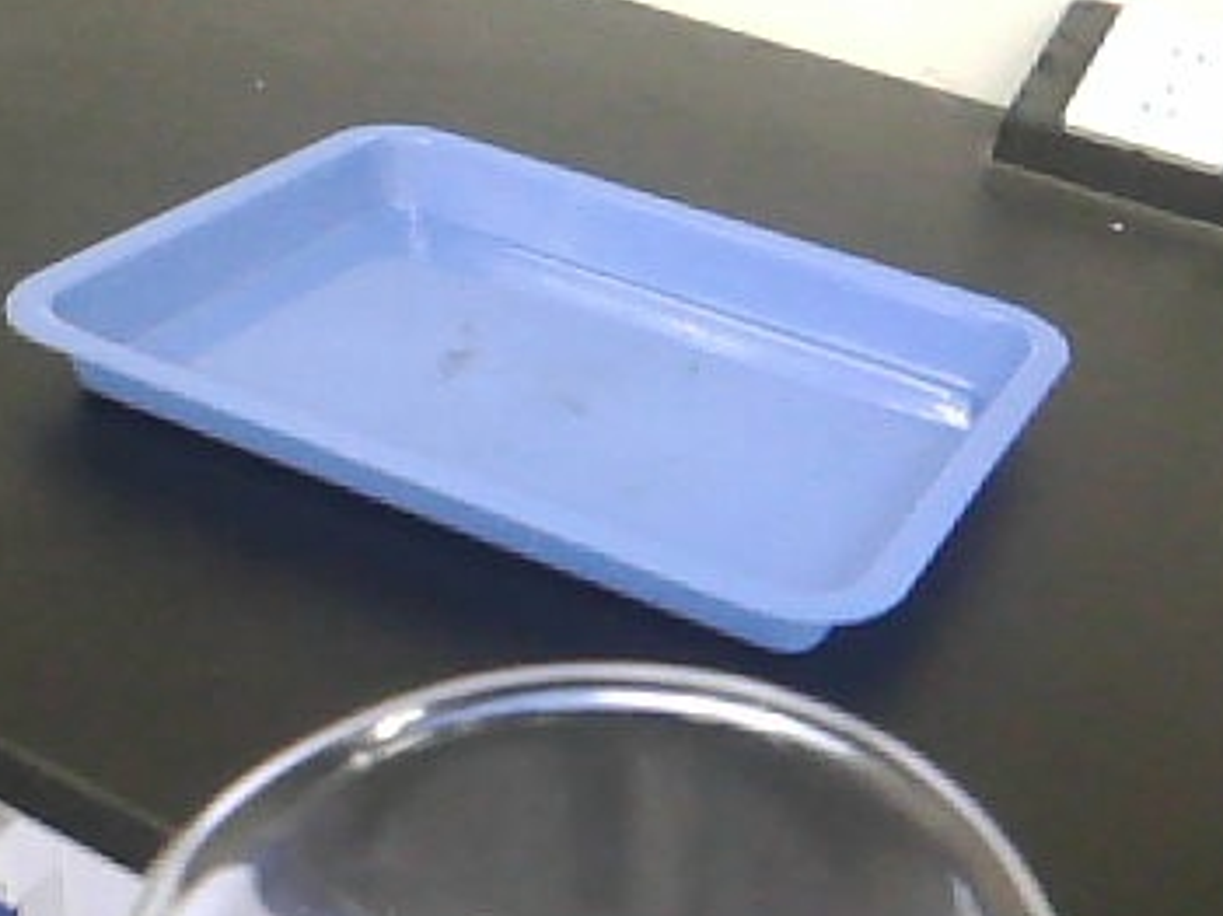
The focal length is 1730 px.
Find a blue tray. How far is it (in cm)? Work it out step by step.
Location: (732, 421)
Endpoints: (116, 238), (967, 500)
Size in the image = sqrt((967 - 116)^2 + (500 - 238)^2) = 890 px
Physical size ≈ 32.6 cm
Depth = focal length * physical size / size in the image = 1730 * 32.6 / 890 = 63.4 cm
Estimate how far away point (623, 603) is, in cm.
54.3
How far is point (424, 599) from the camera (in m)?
0.54
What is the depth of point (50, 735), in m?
0.47
